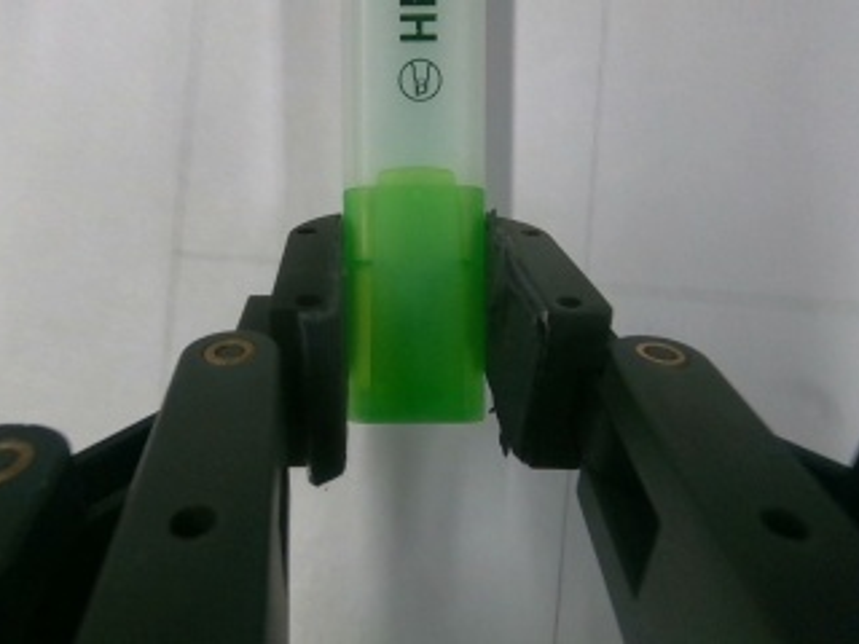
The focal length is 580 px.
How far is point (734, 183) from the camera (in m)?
0.121
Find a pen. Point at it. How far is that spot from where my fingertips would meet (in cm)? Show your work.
Where the fingertips would meet: at (399, 297), depth ≈ 10.8 cm
Pen: at (414, 269), depth ≈ 8.8 cm
Forward = object depth - fingertip depth = 8.8 - 10.8 = -2.0 cm
Right of the fingertips ≈ 0.2 cm
Down from the fingertips ≈ -0.3 cm
Distance = √(forward² + right² + down²) = √((-2.0)² + 0.2² + (-0.3)²) = 2.0 cm
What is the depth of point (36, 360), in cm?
14.5
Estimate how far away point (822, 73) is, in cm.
11.9
